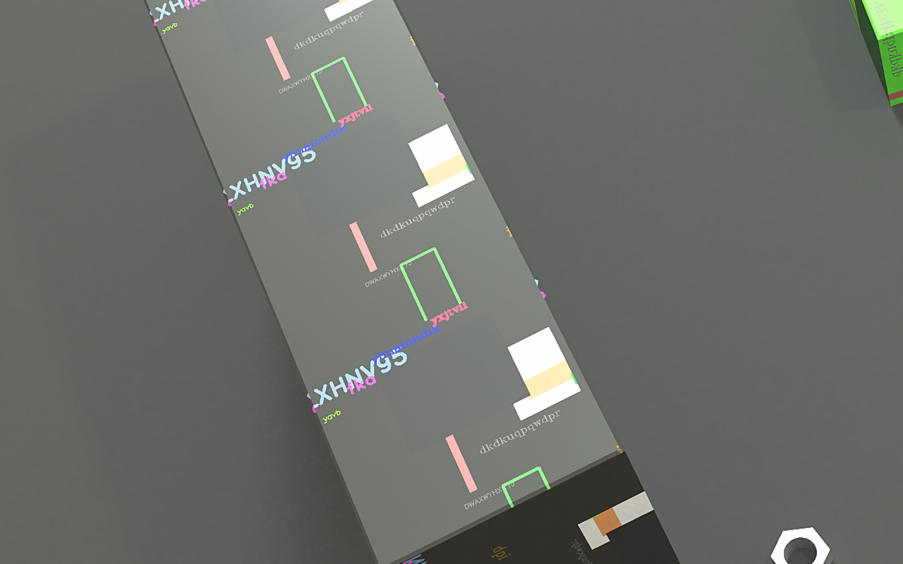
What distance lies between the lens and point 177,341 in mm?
798

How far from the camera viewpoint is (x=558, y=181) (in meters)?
0.787

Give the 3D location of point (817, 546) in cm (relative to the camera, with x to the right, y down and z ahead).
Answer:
(11.5, 8.3, 68.2)

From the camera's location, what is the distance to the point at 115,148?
33.54 inches

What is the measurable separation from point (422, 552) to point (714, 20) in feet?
1.139

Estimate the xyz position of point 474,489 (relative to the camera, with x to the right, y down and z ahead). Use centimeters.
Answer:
(0.5, 4.9, 51.6)

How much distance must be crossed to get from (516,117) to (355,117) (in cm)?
23.2

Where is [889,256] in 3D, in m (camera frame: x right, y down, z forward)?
(0.148, -0.008, 0.735)

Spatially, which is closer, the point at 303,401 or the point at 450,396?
the point at 450,396

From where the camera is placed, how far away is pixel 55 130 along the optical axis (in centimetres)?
86.5

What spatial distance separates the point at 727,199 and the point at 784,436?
0.311ft

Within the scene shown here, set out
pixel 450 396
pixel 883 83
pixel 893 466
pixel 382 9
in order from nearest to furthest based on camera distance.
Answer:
1. pixel 450 396
2. pixel 382 9
3. pixel 893 466
4. pixel 883 83

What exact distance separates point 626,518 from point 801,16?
0.310 meters

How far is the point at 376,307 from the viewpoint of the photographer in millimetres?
548

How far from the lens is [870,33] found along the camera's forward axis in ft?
2.458

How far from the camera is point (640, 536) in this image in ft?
1.798

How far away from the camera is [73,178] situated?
2.790 ft

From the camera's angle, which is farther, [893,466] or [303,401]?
[303,401]

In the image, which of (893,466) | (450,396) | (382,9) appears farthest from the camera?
(893,466)

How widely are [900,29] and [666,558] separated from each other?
246 millimetres

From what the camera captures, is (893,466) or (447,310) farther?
(893,466)

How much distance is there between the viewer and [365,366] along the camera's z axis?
0.541 metres

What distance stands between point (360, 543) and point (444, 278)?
21.2cm
